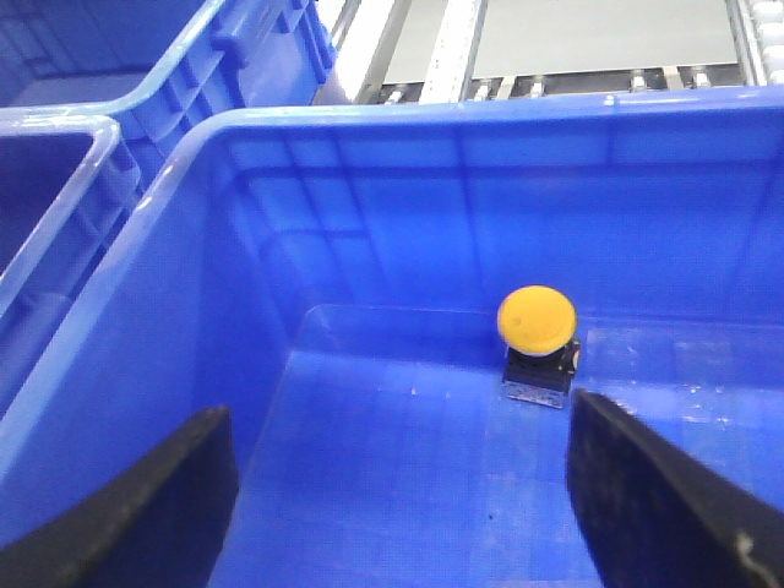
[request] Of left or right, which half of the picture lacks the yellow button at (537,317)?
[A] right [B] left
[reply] B
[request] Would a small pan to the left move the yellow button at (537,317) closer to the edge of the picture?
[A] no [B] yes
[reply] B
